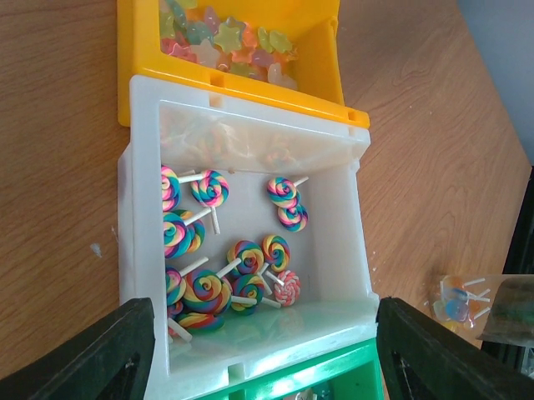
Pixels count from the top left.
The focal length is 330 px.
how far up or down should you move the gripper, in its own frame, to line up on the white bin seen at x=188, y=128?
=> 3.8 cm up
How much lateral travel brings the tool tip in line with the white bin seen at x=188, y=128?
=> 3.7 cm to the left
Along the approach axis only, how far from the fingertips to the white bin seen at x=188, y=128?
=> about 8.3 cm
